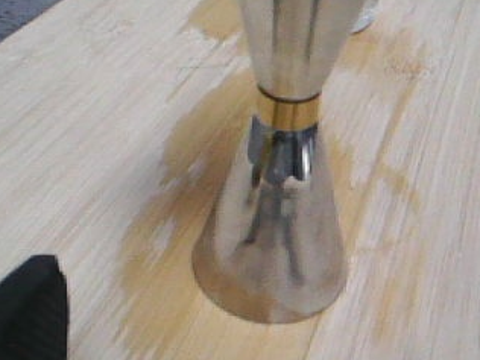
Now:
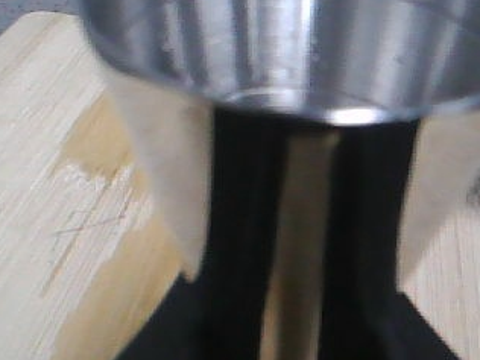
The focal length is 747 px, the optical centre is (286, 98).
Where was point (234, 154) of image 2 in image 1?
moved
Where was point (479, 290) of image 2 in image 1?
out of view
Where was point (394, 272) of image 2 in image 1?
on the gripper
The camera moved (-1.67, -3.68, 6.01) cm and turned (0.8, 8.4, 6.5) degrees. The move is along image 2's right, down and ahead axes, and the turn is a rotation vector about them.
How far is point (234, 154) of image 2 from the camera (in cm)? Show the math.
Match in image 1: it moved, so can't triangulate
Depth by eye ~ 5.9 cm
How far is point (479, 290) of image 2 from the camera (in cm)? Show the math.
Match in image 1: out of view, so can't triangulate
Depth by eye ~ 19.9 cm
